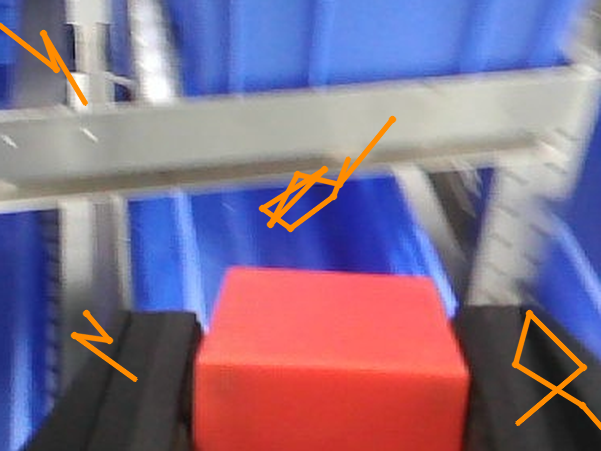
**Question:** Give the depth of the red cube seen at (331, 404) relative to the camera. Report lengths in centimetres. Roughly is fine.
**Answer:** 9 centimetres

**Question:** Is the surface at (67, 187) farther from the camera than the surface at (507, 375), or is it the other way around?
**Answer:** the surface at (67, 187)

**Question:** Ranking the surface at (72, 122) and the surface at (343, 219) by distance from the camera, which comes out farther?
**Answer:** the surface at (343, 219)

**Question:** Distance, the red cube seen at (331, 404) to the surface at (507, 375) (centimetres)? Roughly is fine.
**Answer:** 2 centimetres

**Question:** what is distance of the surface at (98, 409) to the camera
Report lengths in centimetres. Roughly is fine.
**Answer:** 9 centimetres

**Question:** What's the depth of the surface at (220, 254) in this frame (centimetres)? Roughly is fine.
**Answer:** 114 centimetres

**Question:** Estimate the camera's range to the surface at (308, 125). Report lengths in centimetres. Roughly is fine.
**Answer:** 67 centimetres

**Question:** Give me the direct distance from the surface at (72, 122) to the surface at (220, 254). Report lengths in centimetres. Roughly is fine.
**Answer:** 57 centimetres

